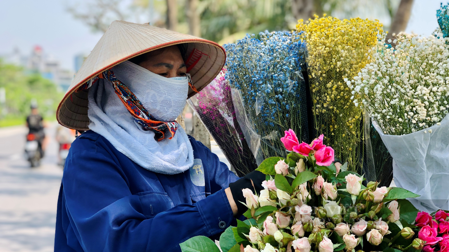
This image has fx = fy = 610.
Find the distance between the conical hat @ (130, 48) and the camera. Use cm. 150.3
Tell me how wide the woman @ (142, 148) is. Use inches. 19.0
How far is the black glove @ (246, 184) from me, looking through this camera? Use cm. 139.2
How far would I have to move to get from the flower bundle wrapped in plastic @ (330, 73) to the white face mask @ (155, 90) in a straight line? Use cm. 44.7
